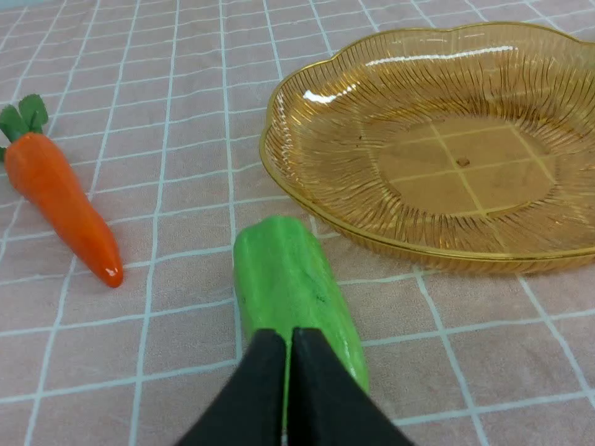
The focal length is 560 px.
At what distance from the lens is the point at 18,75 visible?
52.9 cm

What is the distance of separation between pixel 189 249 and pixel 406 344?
0.134m

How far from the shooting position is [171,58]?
52.2cm

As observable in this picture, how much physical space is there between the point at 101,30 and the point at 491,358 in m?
0.524

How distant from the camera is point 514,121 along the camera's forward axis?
38.7 cm

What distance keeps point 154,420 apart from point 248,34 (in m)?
0.404

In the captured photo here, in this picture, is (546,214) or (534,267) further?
(546,214)

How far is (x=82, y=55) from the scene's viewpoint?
0.549m

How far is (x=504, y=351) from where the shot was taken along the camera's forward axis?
25.3 cm

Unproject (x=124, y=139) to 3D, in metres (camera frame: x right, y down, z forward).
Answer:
(-0.131, -0.063, 0.421)

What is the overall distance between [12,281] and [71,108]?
204mm

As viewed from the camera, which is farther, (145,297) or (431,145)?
(431,145)

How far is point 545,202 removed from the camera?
32.4 cm

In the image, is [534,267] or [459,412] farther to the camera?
[534,267]

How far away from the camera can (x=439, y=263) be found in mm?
271

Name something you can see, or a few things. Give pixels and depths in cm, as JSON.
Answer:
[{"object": "amber plate", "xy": [495, 81], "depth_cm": 40.5}]

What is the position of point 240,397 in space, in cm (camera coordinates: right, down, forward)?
(-0.9, 2.7, 8.6)

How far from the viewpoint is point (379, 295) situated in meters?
0.282
